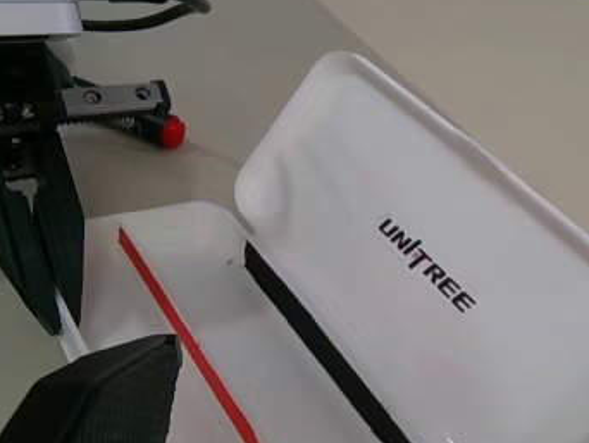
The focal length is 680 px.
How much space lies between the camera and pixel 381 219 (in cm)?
27.1

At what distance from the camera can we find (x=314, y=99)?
1.009 feet

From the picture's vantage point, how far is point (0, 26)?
0.210 m

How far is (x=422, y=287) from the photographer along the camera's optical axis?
25.2 cm

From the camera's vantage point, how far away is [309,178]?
300 millimetres

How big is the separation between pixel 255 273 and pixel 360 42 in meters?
0.316

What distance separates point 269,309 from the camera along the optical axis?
28.9 centimetres

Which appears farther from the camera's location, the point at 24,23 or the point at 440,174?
the point at 440,174

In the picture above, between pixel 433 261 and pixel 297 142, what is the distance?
0.297 ft

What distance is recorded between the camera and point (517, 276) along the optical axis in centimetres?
22.8

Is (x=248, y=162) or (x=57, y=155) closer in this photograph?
(x=57, y=155)

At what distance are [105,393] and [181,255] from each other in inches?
9.05

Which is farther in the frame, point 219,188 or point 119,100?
point 219,188

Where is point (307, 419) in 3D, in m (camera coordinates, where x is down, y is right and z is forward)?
(0.073, 0.005, 0.247)

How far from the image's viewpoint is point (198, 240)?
0.314m

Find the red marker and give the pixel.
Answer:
[155, 124]

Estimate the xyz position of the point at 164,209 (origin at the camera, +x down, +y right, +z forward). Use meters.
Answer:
(-0.005, -0.058, 0.313)

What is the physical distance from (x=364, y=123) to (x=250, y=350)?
104mm
